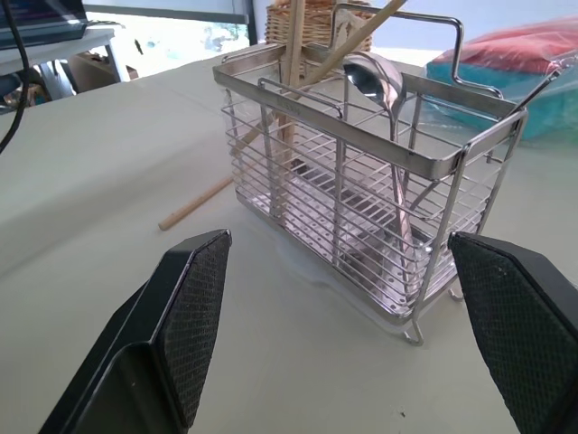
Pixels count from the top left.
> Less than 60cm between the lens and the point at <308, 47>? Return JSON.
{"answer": true}
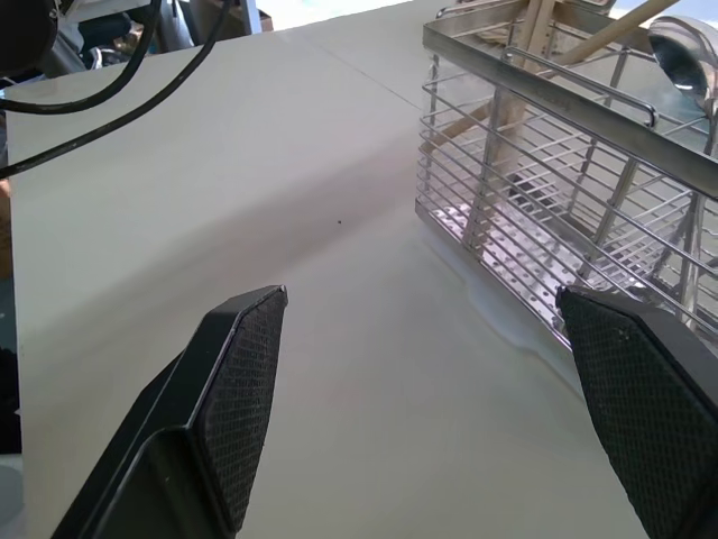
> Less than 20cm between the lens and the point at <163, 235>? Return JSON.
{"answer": false}
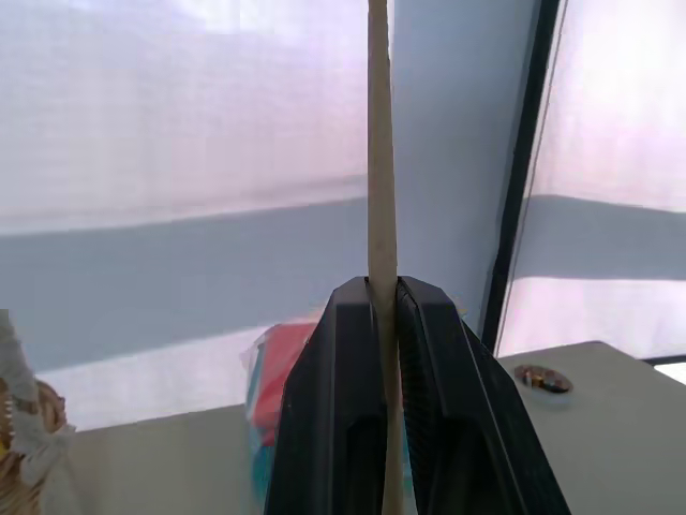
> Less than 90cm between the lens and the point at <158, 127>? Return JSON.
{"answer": true}
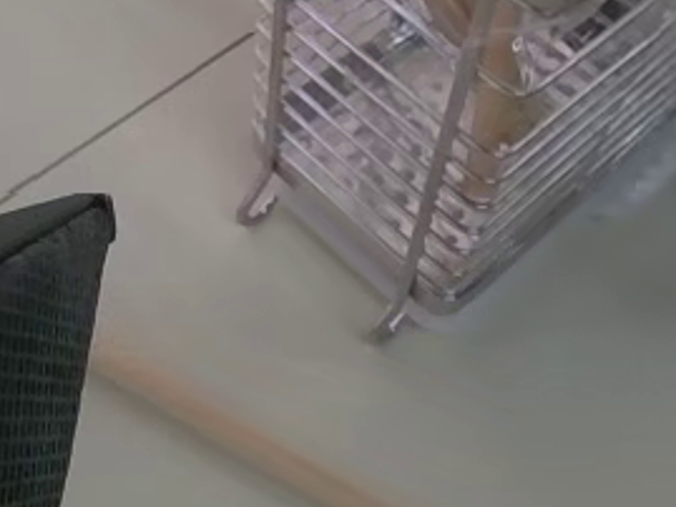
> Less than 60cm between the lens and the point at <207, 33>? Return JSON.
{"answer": true}
